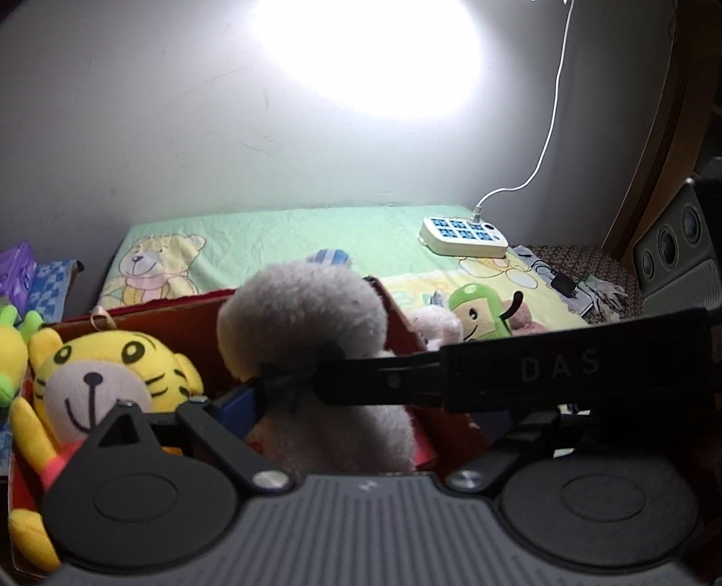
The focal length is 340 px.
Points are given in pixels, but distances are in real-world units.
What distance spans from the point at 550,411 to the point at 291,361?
0.325 ft

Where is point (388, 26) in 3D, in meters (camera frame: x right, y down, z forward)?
(0.032, -0.505, 0.466)

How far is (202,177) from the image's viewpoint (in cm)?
53.3

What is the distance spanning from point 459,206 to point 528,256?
0.295m

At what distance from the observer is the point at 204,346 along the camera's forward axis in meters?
0.244

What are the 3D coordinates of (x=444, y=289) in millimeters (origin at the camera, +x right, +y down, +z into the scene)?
(114, -17, 518)

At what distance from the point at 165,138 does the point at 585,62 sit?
1069mm

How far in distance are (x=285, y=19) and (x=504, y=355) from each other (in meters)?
0.607

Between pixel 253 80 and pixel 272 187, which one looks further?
pixel 272 187

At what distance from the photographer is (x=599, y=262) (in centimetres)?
108.3

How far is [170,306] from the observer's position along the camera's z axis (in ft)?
0.700

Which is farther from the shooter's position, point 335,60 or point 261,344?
point 335,60

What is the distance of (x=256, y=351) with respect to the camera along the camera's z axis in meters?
0.132

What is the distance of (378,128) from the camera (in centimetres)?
60.7

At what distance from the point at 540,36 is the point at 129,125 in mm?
909

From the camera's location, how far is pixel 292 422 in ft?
0.436

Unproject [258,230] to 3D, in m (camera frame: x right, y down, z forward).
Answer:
(-0.200, -0.123, 0.563)

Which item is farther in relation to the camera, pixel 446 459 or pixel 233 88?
pixel 233 88

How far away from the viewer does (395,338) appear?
259 millimetres

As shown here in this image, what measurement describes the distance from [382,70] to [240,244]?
1.367 feet

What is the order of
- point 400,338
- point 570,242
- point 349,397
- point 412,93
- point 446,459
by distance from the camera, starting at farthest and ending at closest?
point 570,242
point 412,93
point 400,338
point 446,459
point 349,397

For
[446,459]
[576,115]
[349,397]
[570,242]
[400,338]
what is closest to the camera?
[349,397]

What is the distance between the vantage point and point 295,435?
0.433 feet
